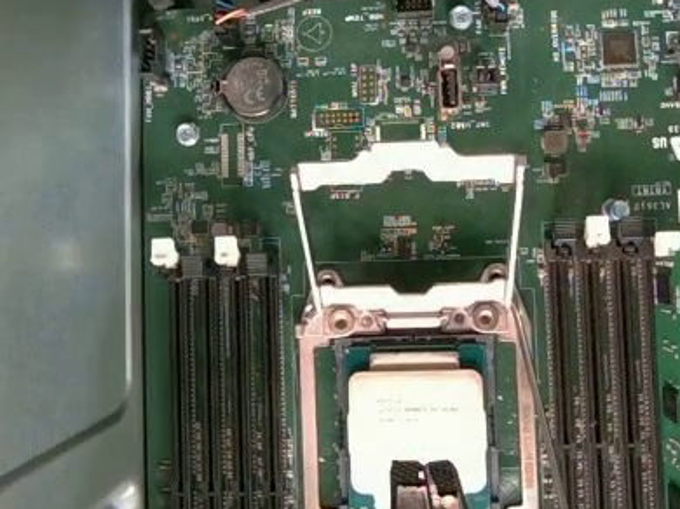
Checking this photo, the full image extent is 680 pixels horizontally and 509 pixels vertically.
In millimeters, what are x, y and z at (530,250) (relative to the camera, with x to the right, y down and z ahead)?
(63, -2, 224)

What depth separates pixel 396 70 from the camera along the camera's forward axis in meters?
0.228

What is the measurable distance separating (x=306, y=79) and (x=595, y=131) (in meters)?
0.098

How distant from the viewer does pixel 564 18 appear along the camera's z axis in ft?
0.728

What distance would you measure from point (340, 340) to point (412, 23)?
108 millimetres

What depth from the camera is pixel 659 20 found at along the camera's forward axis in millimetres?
218

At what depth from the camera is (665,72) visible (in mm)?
218

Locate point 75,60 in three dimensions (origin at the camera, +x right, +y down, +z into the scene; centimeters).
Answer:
(-7.6, -5.6, 20.0)

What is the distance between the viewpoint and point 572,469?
0.724 feet

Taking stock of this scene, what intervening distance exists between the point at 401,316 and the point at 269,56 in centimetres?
9.8

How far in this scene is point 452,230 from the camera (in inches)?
8.93

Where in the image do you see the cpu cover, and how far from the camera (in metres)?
[407,159], 0.176 metres

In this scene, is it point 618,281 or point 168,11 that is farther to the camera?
point 168,11

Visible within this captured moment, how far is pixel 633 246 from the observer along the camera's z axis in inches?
8.11

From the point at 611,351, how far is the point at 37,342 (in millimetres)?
167

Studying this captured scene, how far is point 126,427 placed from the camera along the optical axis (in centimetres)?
22.8
